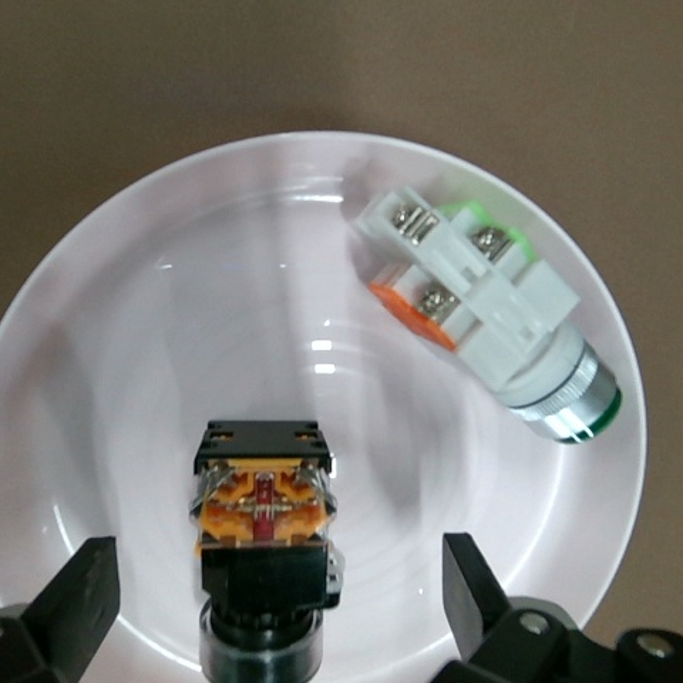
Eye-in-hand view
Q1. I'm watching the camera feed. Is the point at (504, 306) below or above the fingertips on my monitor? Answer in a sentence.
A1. The point at (504, 306) appears above the fingertips in the image.

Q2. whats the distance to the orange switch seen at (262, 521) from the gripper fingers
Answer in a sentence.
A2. The fingertips are 31 mm from the orange switch seen at (262, 521).

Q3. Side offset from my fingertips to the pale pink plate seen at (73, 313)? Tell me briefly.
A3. 51 mm to the left.

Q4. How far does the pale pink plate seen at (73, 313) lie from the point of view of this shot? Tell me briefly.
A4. Roughly 140 mm from the viewpoint.

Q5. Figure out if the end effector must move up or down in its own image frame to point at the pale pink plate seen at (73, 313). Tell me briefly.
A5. Up, toward the pale pink plate seen at (73, 313).

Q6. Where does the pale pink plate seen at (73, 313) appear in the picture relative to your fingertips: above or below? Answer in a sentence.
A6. In the picture, the pale pink plate seen at (73, 313) is above the fingertips.

